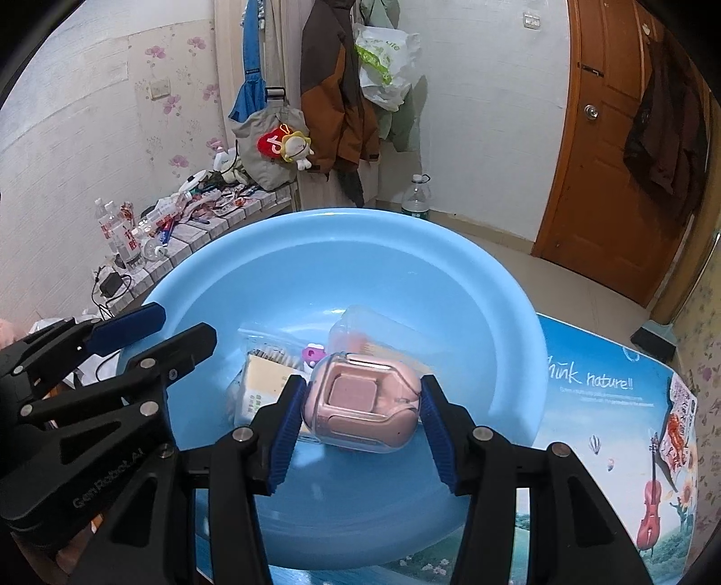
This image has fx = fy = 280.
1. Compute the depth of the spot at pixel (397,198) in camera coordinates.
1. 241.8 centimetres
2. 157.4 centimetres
2
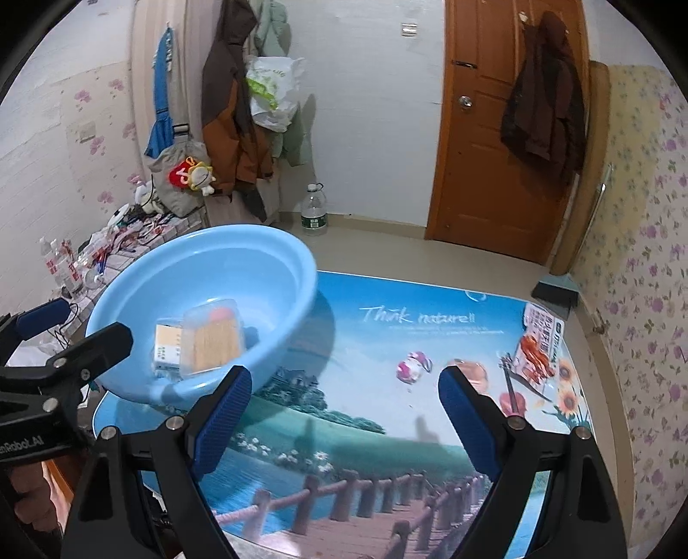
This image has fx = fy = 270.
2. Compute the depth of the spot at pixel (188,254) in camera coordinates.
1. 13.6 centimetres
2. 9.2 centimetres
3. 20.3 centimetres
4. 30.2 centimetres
4
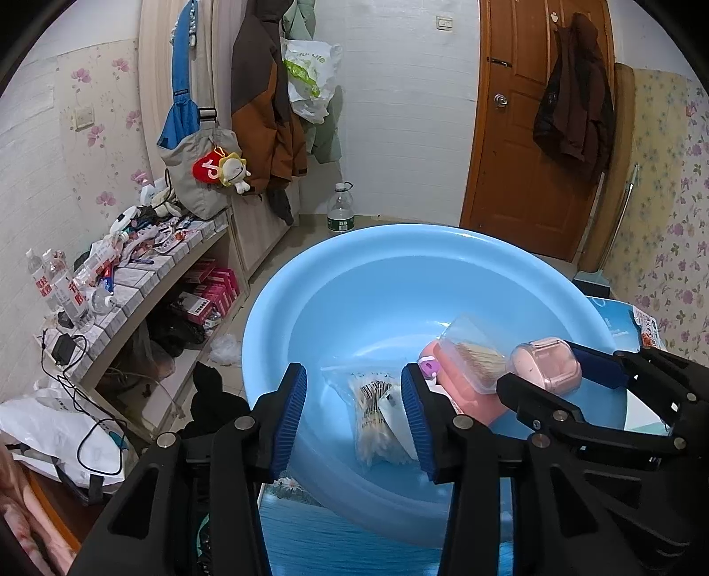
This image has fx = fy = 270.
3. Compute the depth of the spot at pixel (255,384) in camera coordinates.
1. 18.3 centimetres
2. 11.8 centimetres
2
